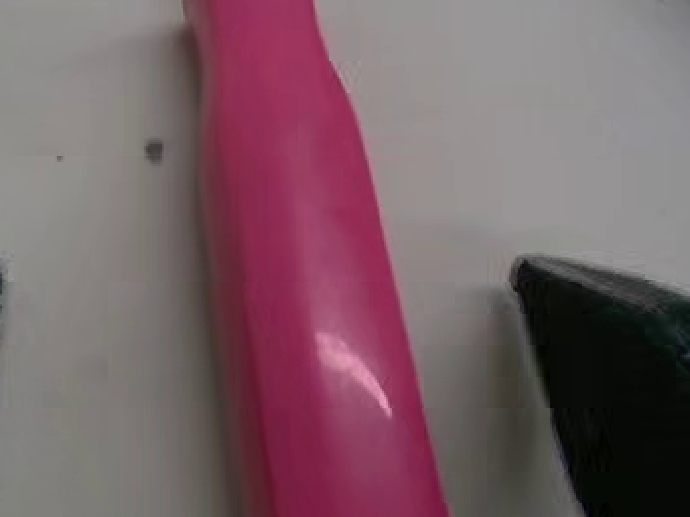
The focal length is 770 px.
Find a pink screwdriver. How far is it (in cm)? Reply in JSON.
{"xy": [304, 308], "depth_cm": 8.6}
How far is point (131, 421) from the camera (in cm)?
9.8
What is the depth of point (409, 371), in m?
0.09
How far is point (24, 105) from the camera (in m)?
0.12
